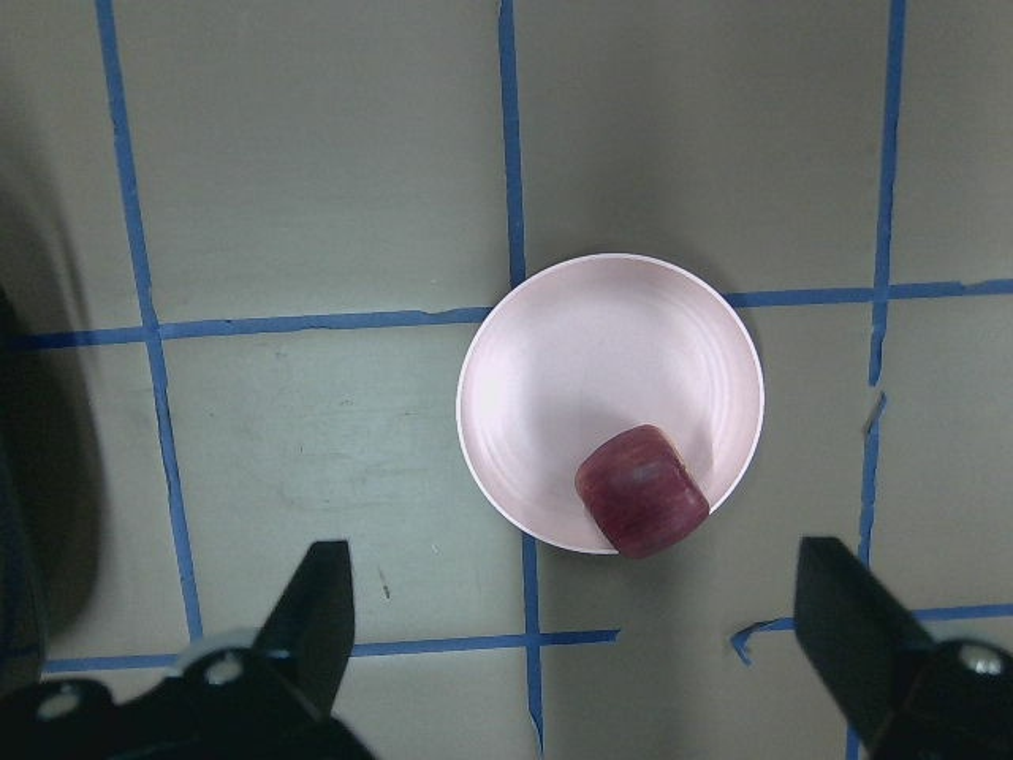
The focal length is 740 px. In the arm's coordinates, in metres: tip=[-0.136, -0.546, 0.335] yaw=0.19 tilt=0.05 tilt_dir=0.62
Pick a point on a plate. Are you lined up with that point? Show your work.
Plate: pixel (610, 344)
Going straight down, the gripper lands at: (525, 345)
Offset right in the picture ≈ 0.056 m
Offset up in the picture ≈ -0.001 m
Picture right, in the arm's axes = (cos(yaw), sin(yaw)) = (cos(0.19), sin(0.19)) = (0.982, 0.189)
Picture up, in the arm's axes = (-sin(yaw), cos(yaw)) = (-0.189, 0.982)
Move = offset right × picture right + offset up × picture up = 0.056 × (0.982, 0.189) + (-0.001) × (-0.189, 0.982) = (0.055, 0.010) m
New position = tip + move = (-0.136, -0.546) + (0.055, 0.010) = (-0.081, -0.536) m
Length of the move = √(0.055² + 0.010²) = 0.056 m
Lined up (within 0.02 m)? 0.056 ≥ 0.02, so no
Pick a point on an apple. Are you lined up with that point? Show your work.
Apple: pixel (638, 490)
Going straight down, the gripper lands at: (525, 345)
Offset right in the picture ≈ 0.063 m
Offset up in the picture ≈ -0.076 m
Picture right, in the arm's axes = (cos(yaw), sin(yaw)) = (cos(0.19), sin(0.19)) = (0.982, 0.189)
Picture up, in the arm's axes = (-sin(yaw), cos(yaw)) = (-0.189, 0.982)
Move = offset right × picture right + offset up × picture up = 0.063 × (0.982, 0.189) + (-0.076) × (-0.189, 0.982) = (0.076, -0.063) m
New position = tip + move = (-0.136, -0.546) + (0.076, -0.063) = (-0.060, -0.609) m
Length of the move = √(0.076² + (-0.063)²) = 0.099 m
Lined up (within 0.02 m)? 0.099 ≥ 0.02, so no
